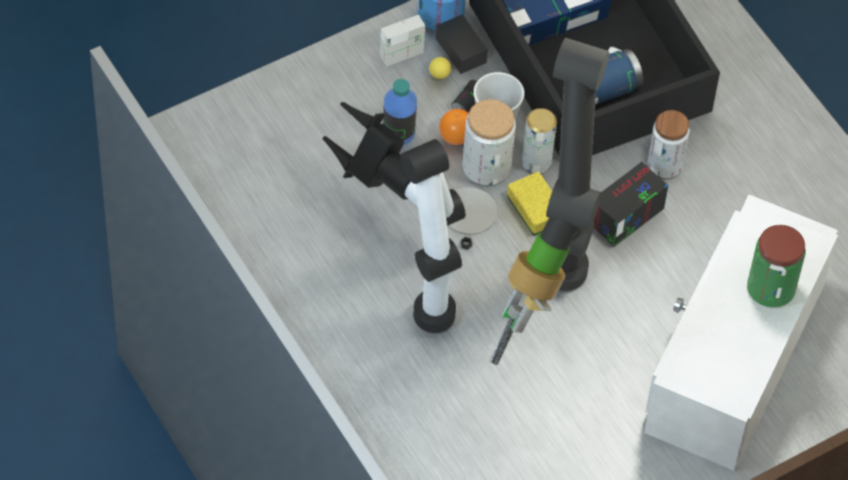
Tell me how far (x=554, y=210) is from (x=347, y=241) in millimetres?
694

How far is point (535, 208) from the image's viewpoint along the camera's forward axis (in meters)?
5.219

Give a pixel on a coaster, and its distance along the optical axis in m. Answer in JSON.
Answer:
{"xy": [475, 211], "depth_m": 5.249}

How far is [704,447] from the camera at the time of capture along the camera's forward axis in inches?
195.56

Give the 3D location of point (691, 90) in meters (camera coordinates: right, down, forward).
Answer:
(0.477, -0.267, 5.301)

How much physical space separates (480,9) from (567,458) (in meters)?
0.931

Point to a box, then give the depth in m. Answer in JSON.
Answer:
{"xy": [402, 40], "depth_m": 5.379}

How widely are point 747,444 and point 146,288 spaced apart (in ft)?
3.908

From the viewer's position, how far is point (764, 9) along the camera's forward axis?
6.485m

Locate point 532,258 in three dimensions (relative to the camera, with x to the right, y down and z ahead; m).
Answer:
(0.170, 0.029, 4.650)

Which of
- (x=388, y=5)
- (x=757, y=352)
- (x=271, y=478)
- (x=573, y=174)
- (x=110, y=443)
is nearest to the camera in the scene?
(x=573, y=174)

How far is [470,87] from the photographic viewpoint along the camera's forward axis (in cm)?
536.3

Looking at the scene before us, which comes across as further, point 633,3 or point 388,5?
point 388,5

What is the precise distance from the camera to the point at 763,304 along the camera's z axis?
496.2cm

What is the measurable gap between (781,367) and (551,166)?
585mm

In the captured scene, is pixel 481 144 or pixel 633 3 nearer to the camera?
pixel 481 144

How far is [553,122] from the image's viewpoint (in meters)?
5.202

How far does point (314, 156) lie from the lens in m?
5.306

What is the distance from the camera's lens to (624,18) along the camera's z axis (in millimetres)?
5501
